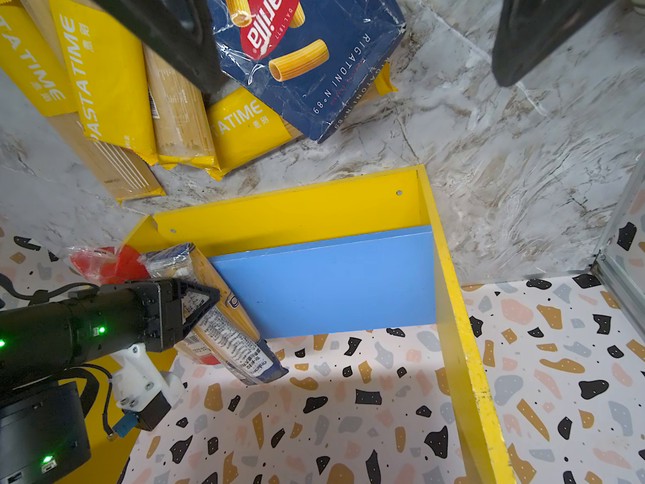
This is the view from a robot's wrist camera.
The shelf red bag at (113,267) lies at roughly 14.9 inches from the camera.
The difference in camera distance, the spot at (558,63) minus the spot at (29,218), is -11.9 inches.
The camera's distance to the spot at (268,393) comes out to 24.5 inches.
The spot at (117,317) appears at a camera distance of 11.4 inches.
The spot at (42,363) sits 9.7 inches from the camera.
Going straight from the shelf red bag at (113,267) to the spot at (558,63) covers 23.5 inches.
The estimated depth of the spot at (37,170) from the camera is 20.3 inches.
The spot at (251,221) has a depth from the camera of 20.5 inches.
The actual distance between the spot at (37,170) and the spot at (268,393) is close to 21.9 inches.
